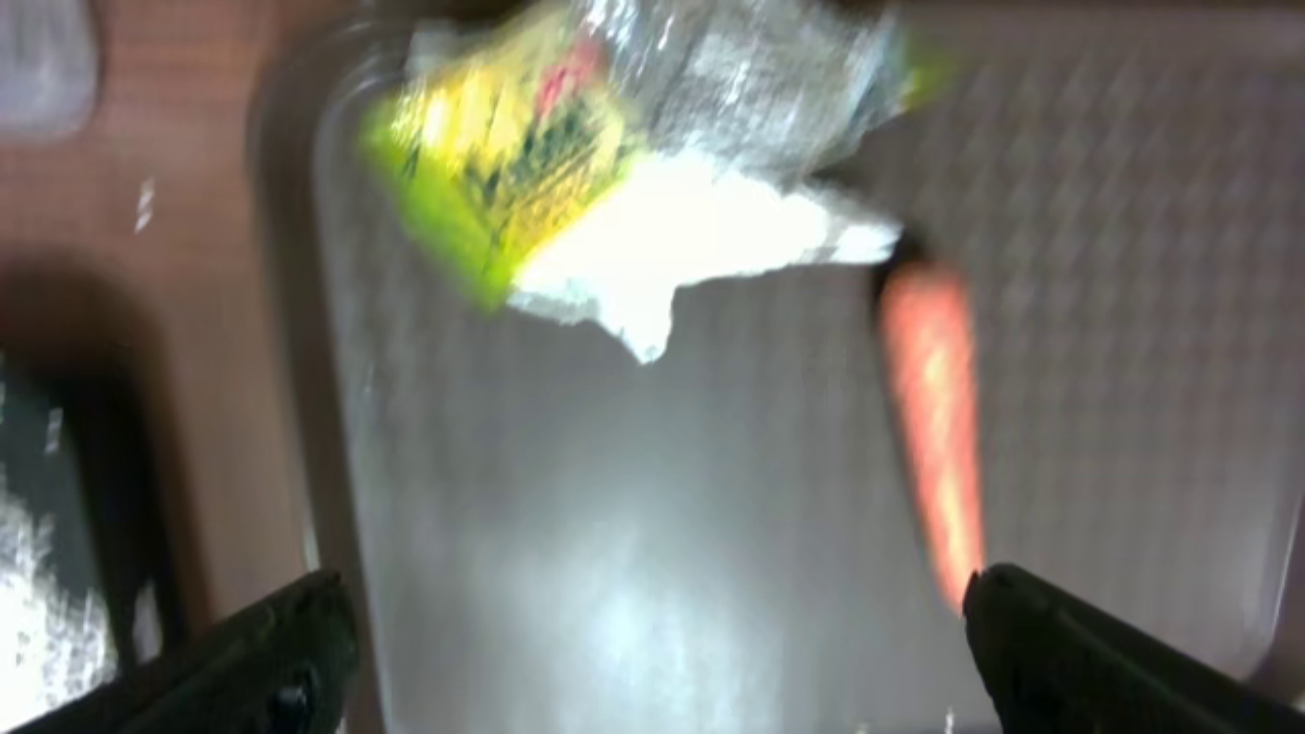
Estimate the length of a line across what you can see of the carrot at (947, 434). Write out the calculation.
Physical size ≈ 2.5 cm
Opposite edges: (903, 441), (976, 431)
Apparent size = sqrt((976 - 903)^2 + (441 - 431)^2) = 74 px
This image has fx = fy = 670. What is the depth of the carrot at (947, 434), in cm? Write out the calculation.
Depth = focal length * physical size / apparent size = 670 * 2.5 / 74 = 22.6 cm
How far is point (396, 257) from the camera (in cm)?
21.4
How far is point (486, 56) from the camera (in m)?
0.176
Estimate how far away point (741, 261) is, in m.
0.224
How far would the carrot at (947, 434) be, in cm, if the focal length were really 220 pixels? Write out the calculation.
Depth = focal length * physical size / apparent size = 220 * 2.5 / 74 = 7.4 cm
